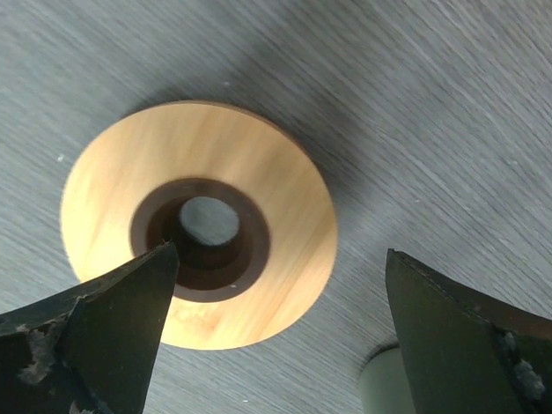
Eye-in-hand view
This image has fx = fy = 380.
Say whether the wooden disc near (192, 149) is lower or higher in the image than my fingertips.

higher

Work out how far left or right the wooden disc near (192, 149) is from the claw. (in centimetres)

3.4 centimetres left

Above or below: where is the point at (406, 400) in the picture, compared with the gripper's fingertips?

below

